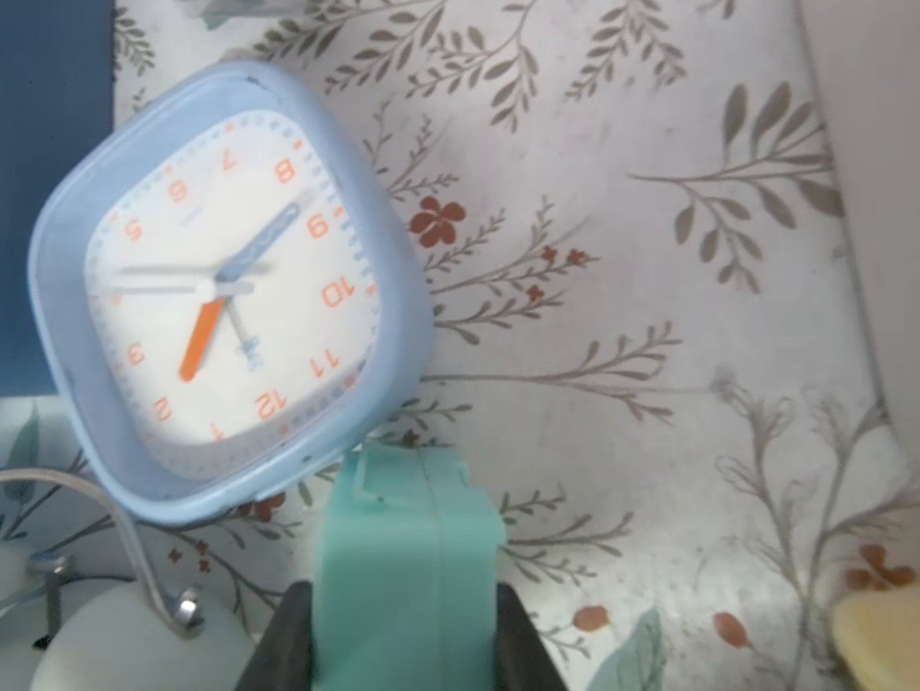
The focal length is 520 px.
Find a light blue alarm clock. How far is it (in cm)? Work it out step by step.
Location: (230, 296)
Edge pixels: (55, 380), (389, 201)
Size in the image = sqrt((389 - 55)^2 + (380 - 201)^2) = 379 px
True size: about 9.3 cm
Depth = focal length * true size / size in the image = 520 * 9.3 / 379 = 12.8 cm
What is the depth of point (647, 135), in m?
0.134
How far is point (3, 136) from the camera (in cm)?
14.1
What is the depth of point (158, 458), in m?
0.132
